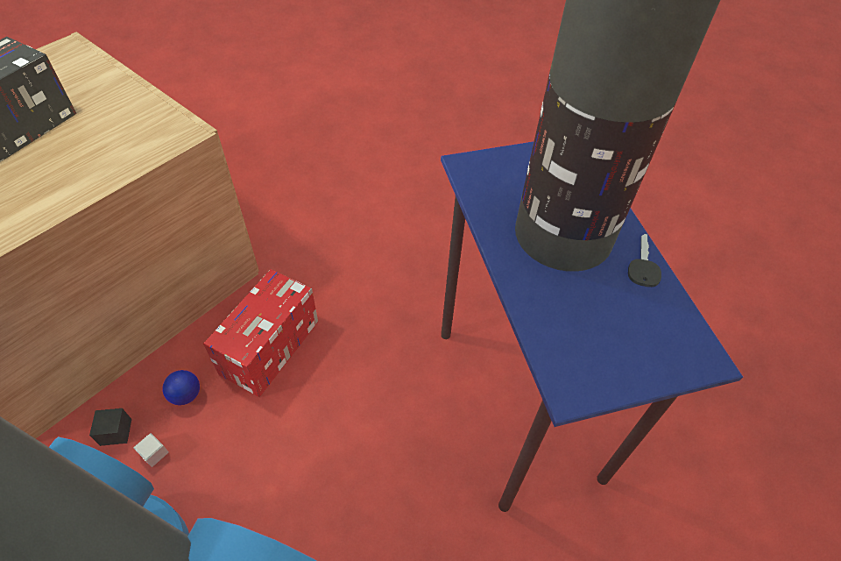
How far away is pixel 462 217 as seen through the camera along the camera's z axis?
2.038 ft

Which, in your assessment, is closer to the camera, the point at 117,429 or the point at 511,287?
the point at 511,287

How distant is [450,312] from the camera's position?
0.758 meters

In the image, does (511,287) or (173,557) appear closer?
(173,557)

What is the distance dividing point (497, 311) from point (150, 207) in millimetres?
464

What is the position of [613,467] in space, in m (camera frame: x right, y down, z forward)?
(0.212, 0.205, 0.651)

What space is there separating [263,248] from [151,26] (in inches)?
27.67

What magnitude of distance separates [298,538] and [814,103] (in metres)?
1.219

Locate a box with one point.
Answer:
[263, 332]

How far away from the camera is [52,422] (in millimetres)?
714

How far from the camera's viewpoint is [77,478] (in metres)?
0.312

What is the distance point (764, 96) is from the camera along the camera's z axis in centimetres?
117.5

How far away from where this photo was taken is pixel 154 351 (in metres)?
0.785

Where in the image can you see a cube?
(110,427)

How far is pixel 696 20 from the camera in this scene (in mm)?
335

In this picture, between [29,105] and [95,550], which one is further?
[29,105]

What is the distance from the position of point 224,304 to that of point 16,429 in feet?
1.698

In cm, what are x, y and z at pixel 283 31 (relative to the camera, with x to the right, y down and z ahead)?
(-29.4, -53.2, 127.1)

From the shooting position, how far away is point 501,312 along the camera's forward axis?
839 mm
